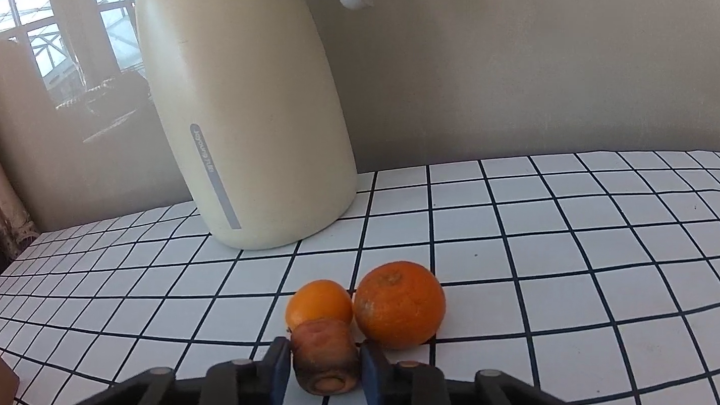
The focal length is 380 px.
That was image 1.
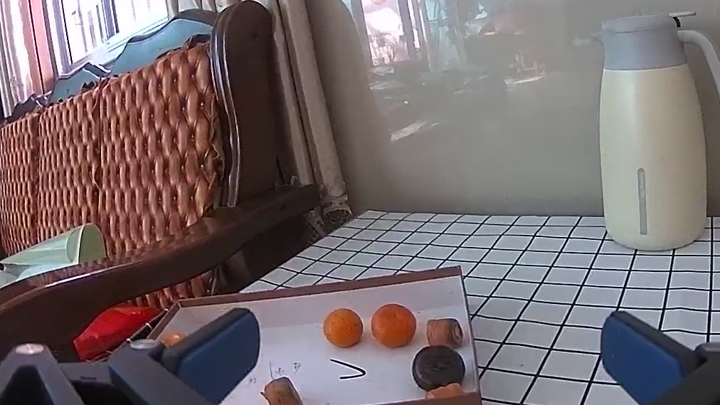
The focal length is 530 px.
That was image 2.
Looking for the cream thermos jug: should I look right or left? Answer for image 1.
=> left
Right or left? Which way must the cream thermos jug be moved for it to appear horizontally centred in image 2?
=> left
